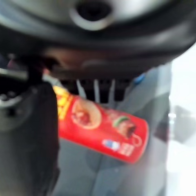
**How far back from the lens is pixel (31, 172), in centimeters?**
7.1 centimeters

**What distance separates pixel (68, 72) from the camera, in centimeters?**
7.0 centimeters

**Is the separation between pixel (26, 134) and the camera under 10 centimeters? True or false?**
true

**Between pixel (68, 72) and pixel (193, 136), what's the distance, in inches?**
4.4 inches

